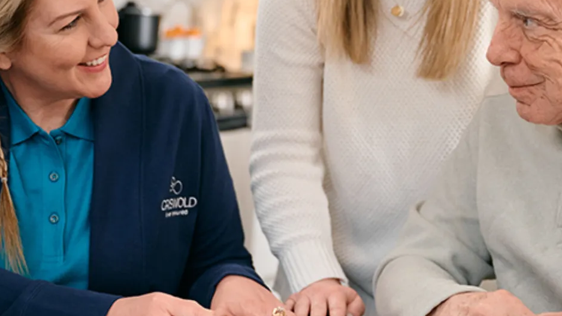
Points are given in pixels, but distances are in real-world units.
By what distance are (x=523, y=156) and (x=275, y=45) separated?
0.55m

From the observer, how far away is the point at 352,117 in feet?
6.01

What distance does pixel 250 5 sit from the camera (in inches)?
204

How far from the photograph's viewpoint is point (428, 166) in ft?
5.92

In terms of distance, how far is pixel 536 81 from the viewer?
1.37 metres

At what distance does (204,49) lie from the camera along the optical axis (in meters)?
4.86

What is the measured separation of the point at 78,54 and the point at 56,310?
0.39 metres

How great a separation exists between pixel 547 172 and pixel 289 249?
485mm

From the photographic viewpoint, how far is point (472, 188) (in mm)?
1552

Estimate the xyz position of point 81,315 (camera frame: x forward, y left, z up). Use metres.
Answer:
(1.26, 0.24, -0.19)

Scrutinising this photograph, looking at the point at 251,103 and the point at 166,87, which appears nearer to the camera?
the point at 166,87

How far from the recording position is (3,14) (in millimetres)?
1444

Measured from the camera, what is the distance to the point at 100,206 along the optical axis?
1.53 meters

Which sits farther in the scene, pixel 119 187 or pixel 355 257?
pixel 355 257

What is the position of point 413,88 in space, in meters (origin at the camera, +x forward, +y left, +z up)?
(1.80, -0.23, 0.12)

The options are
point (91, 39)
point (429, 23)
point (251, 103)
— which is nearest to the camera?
point (91, 39)

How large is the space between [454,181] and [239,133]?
2.48 meters

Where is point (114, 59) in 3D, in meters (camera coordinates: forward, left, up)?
(1.61, 0.26, 0.15)

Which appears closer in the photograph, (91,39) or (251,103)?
(91,39)

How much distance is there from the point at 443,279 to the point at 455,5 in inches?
20.8

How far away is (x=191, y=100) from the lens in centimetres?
165

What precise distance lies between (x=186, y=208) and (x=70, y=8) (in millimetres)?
361

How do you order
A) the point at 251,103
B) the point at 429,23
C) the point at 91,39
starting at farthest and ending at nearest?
the point at 251,103 > the point at 429,23 > the point at 91,39
